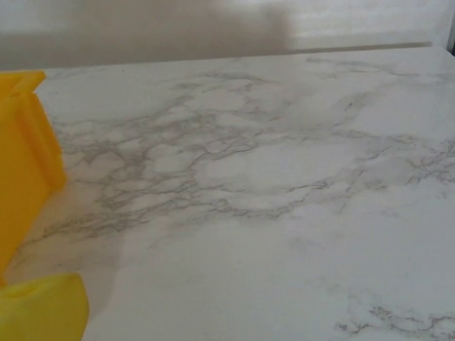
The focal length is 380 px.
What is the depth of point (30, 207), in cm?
24.7
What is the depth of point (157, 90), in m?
0.397
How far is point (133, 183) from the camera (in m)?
0.281
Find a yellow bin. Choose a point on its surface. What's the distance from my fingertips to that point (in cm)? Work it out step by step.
Where the fingertips would meet: pixel (275, 296), depth ≈ 9.3 cm
Yellow bin: pixel (12, 164), depth ≈ 22.6 cm
Forward = object depth - fingertip depth = 22.6 - 9.3 = 13.3 cm
Right of the fingertips ≈ -15.5 cm
Down from the fingertips ≈ -2.7 cm
Total distance = sqrt(forward^2 + right^2 + down^2) = sqrt(13.3^2 + (-15.5)^2 + (-2.7)^2) = 20.6 cm
